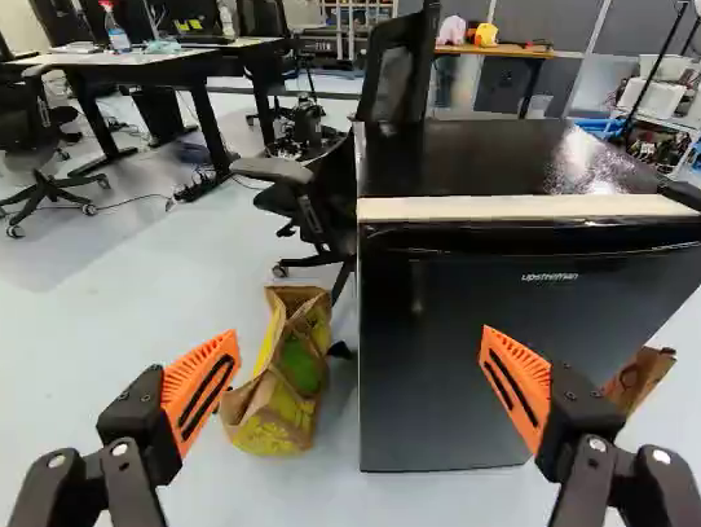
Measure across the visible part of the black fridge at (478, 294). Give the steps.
True size ≈ 44.6 cm
Endpoints: (359, 296), (692, 292)
Apparent size = √((692 − 359)² + (296 − 292)²) = 333 px
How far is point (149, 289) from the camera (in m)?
1.397
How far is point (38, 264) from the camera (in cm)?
154.2
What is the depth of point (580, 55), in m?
2.403
